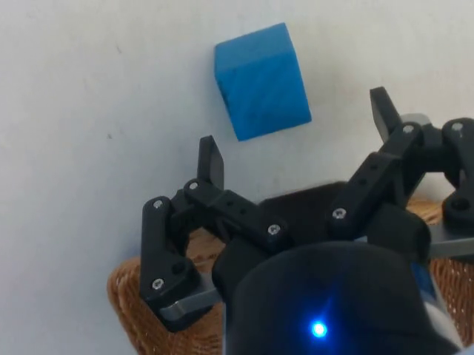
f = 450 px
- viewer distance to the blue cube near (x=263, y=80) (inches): 10.3
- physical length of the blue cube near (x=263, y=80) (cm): 6.7
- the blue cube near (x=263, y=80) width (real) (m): 0.048
